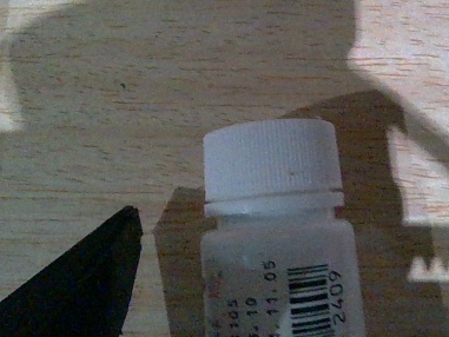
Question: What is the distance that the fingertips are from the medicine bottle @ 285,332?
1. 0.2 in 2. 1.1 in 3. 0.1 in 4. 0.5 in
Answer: 2

